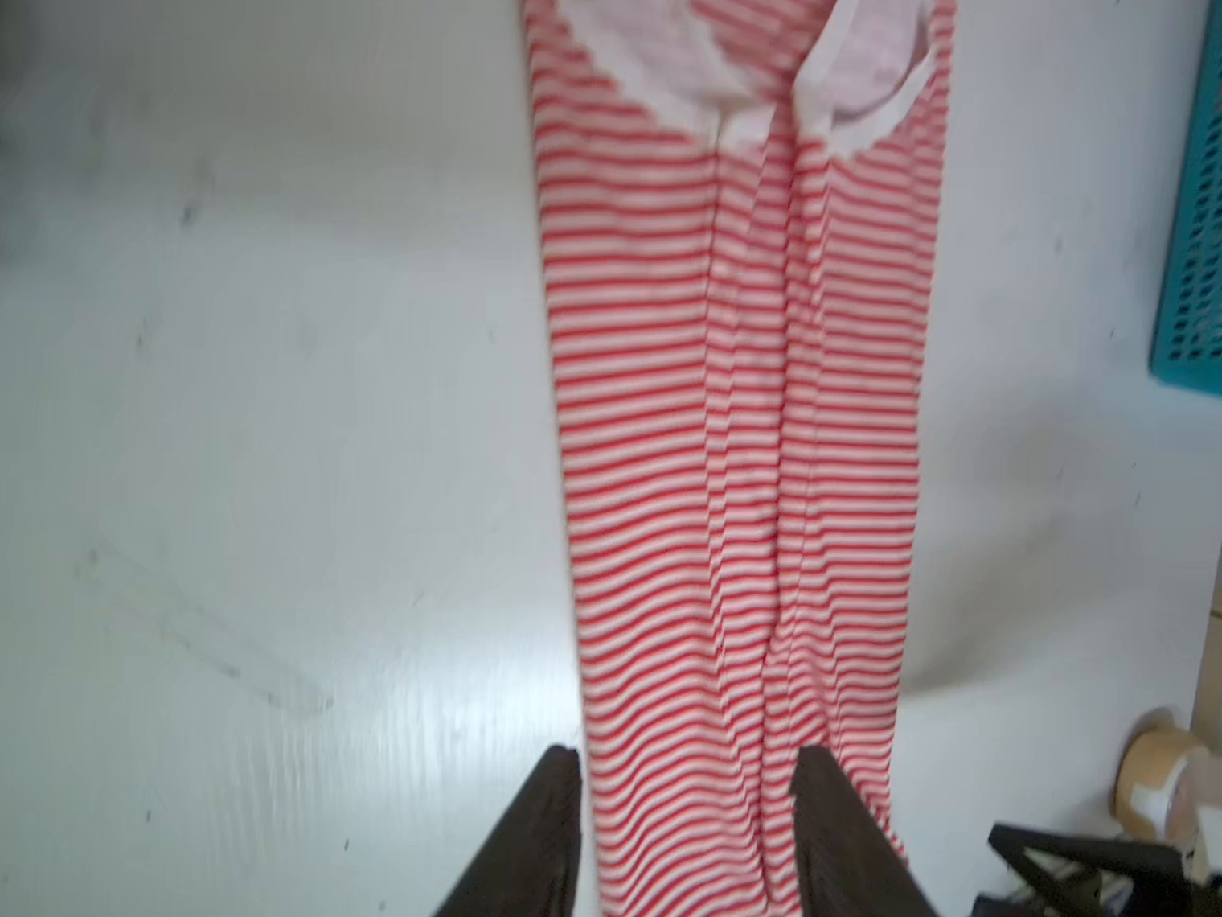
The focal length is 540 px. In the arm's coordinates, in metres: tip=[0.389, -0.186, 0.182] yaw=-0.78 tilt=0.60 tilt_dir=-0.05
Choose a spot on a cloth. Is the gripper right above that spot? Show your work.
Cloth: at (742, 164)
Where the gripper would land: (515, 562)
Offset right in the picture ≈ 0.107 m
Offset up in the picture ≈ 0.175 m
Picture right, in the arm's axes = (cos(yaw), sin(yaw)) = (cos(-0.78), sin(-0.78)) = (0.711, -0.703)
Picture up, in the arm's axes = (-sin(yaw), cos(yaw)) = (0.703, 0.711)
Move = offset right · picture right + offset up · picture up = 0.107 · (0.711, -0.703) + 0.175 · (0.703, 0.711) = (0.199, 0.049) m
New position = tip + move = (0.389, -0.186) + (0.199, 0.049) = (0.588, -0.137) m
Length of the move = √(0.199² + 0.049²) = 0.205 m
Lined up (within 0.02 m)? 0.205 ≥ 0.02, so no
